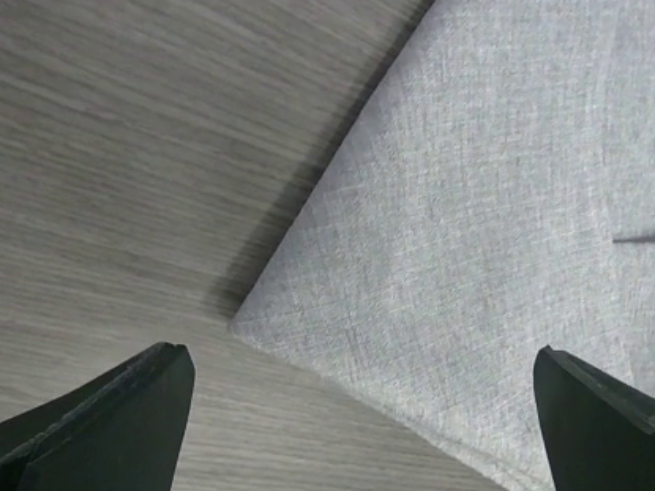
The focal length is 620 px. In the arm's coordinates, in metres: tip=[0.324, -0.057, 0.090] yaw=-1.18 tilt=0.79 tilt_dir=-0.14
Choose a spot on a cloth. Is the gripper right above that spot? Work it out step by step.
Cloth: at (565, 174)
Where the gripper would land: (263, 295)
Offset right in the picture: about 0.133 m
Offset up in the picture: about 0.039 m
Picture right, in the arm's axes = (cos(yaw), sin(yaw)) = (cos(-1.18), sin(-1.18)) = (0.381, -0.925)
Picture up, in the arm's axes = (-sin(yaw), cos(yaw)) = (0.925, 0.381)
Move = offset right * picture right + offset up * picture up = 0.133 * (0.381, -0.925) + 0.039 * (0.925, 0.381) = (0.087, -0.108) m
New position = tip + move = (0.324, -0.057) + (0.087, -0.108) = (0.411, -0.165) m
Distance to move = sqrt(0.087^2 + (-0.108)^2) = 0.139 m
Lined up (within 0.02 m)? 0.139 >= 0.02, so no
